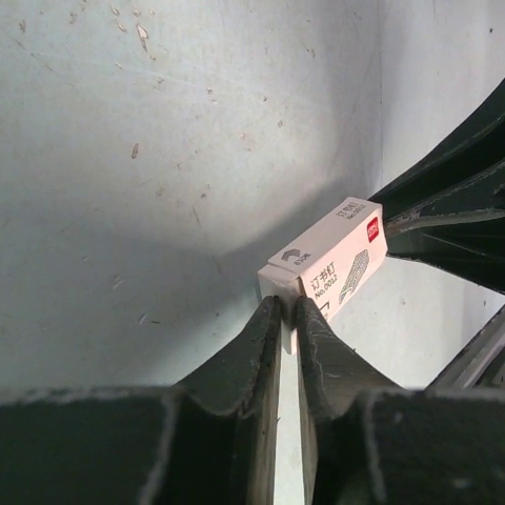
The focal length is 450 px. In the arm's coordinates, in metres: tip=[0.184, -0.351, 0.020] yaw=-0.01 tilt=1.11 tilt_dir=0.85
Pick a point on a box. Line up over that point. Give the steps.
Box: pixel (325, 263)
Where the gripper would land: (255, 301)
Error right in the image ≈ 0.014 m
Error up in the image ≈ 0.013 m
Image right, in the arm's axes = (cos(yaw), sin(yaw)) = (cos(-0.01), sin(-0.01)) = (1.000, -0.010)
Image up, in the arm's axes = (-sin(yaw), cos(yaw)) = (0.010, 1.000)
Move = error right * image right + error up * image up = 0.014 * (1.000, -0.010) + 0.013 * (0.010, 1.000) = (0.014, 0.013) m
New position = tip + move = (0.184, -0.351) + (0.014, 0.013) = (0.198, -0.338) m
Distance to move = sqrt(0.014^2 + 0.013^2) = 0.019 m
Lined up to begin with (within 0.02 m)? 0.019 < 0.02, so yes
